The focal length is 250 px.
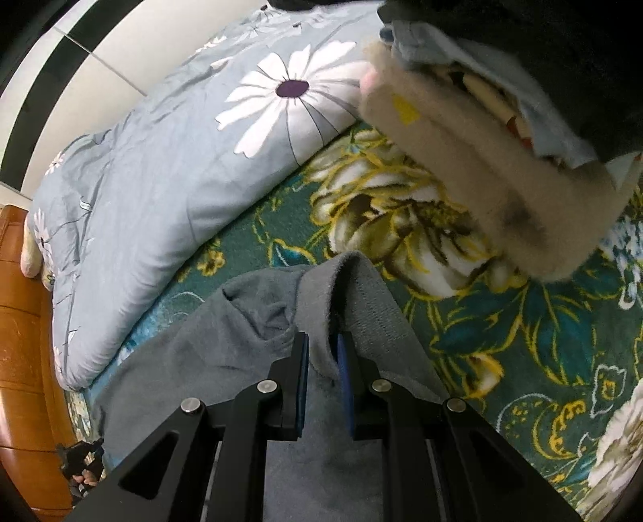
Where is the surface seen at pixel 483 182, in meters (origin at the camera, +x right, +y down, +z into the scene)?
(0.086, -0.051, 0.105)

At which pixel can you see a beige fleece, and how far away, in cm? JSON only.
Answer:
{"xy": [482, 169], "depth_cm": 10.1}

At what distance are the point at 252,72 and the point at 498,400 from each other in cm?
44.0

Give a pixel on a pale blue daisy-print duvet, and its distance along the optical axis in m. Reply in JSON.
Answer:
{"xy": [168, 160], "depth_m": 0.295}

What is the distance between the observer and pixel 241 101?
23.5 cm

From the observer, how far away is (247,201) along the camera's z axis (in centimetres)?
23.8

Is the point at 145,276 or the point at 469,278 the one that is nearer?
the point at 469,278

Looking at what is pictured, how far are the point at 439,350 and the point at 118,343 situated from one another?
0.46 m

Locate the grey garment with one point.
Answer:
(240, 341)

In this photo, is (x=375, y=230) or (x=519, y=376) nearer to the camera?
(x=519, y=376)

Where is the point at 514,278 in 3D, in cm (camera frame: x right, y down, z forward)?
(14.2, 0.1, 14.2)

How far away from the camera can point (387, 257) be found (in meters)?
0.18

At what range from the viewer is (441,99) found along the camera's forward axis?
0.10 metres

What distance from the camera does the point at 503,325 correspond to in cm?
13.8

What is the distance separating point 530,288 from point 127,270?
449 millimetres

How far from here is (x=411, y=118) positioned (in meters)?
0.13

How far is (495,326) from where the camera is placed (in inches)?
5.53

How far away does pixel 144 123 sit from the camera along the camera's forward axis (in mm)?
499

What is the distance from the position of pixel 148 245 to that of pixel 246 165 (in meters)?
0.16

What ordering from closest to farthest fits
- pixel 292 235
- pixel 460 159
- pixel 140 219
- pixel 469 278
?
pixel 460 159 < pixel 469 278 < pixel 292 235 < pixel 140 219
